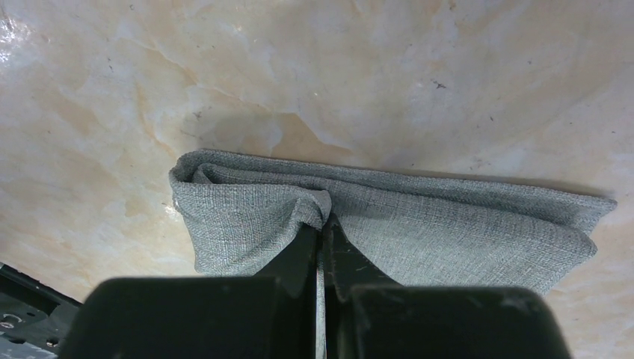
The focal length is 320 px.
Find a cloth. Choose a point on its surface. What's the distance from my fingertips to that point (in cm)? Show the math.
Where the fingertips would meet: at (322, 221), depth: about 14.9 cm
Cloth: at (445, 232), depth: about 13.8 cm
Ahead = object depth - fingertip depth = 13.8 - 14.9 = -1.1 cm
Right of the fingertips: about 5.3 cm
Down from the fingertips: about 0.3 cm
Distance = sqrt(ahead^2 + right^2 + down^2) = sqrt((-1.1)^2 + 5.3^2 + 0.3^2) = 5.4 cm
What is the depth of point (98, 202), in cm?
16.8
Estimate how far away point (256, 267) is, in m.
0.149
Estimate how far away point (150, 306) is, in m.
0.031
